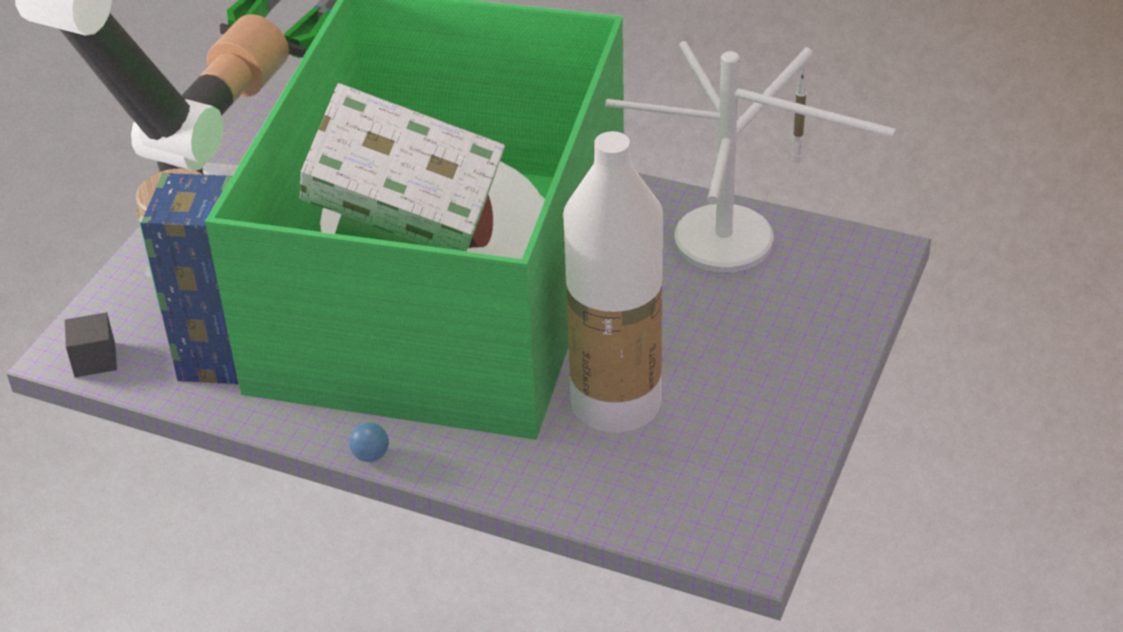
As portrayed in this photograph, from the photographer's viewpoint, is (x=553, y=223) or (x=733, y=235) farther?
(x=733, y=235)

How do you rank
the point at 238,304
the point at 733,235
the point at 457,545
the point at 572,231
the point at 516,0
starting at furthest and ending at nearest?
1. the point at 516,0
2. the point at 457,545
3. the point at 733,235
4. the point at 238,304
5. the point at 572,231

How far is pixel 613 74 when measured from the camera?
6.211 feet

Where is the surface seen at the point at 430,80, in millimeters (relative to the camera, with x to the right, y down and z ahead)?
(-142, -255, 2006)

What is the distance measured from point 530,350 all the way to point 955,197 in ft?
5.029

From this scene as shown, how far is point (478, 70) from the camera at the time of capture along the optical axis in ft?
6.502

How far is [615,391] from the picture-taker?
172.7 cm

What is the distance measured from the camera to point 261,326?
1745 millimetres

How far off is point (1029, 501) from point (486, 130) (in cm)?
99.8

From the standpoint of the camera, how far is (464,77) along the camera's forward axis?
1.992 metres

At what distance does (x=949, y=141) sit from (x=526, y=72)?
1376 millimetres

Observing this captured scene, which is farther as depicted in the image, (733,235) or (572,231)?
(733,235)

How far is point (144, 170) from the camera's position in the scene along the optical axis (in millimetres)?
3161

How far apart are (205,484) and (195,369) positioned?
827 millimetres

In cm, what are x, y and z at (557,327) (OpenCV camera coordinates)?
(-0.4, 1.1, 178.5)

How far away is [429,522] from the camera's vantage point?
254.7 cm

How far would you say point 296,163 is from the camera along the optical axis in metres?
1.865
